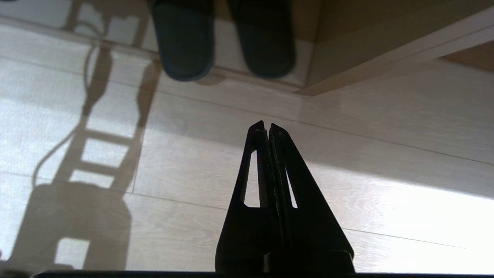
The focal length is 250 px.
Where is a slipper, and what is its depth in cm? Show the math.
Position in the image: (182, 16)
Opposite edges: (157, 40), (213, 39)
Size in the image = √((213 − 157)² + (40 − 39)²) = 56 px
Actual size ≈ 8.3 cm
Distance = focal length × actual size ÷ size in the image = 250 × 8.3 ÷ 56 = 37.1 cm
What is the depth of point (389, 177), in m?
0.515
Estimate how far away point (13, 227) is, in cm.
43.9
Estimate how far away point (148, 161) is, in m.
0.461
